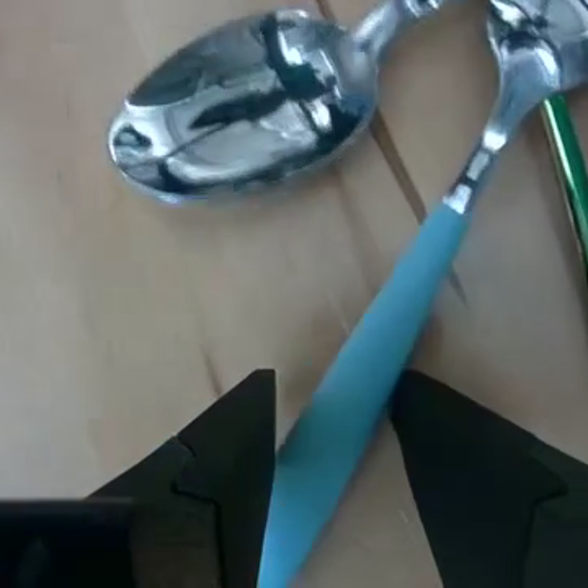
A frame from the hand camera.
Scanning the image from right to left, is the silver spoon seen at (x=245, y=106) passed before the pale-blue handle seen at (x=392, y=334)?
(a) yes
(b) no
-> b
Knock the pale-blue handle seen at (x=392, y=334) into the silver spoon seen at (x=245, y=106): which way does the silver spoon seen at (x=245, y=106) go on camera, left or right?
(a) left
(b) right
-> a
